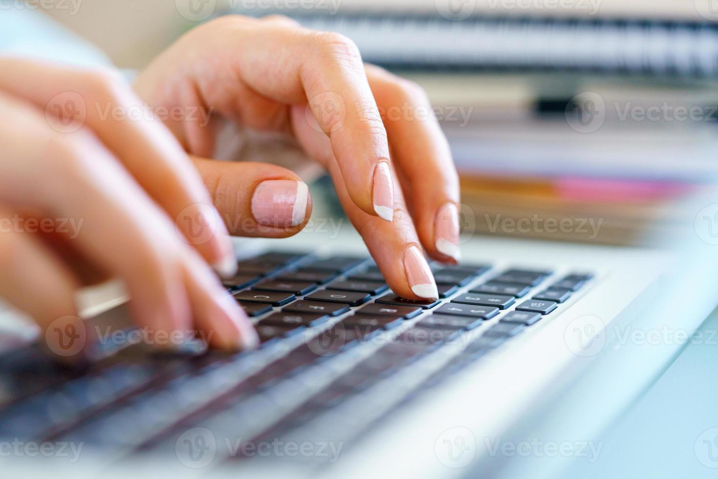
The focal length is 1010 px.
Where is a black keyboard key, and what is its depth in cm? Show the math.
Pixel: (293, 319)
Edge pixels: (259, 321), (328, 318)
Span in the image = sqrt((328 - 259)^2 + (321 - 318)^2) = 69 px
True span: about 1.6 cm
Depth = focal length * true span / span in the image = 1010 * 1.6 / 69 = 23.4 cm
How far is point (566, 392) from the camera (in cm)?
20.8
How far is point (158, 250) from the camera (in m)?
0.208
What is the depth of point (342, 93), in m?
0.268
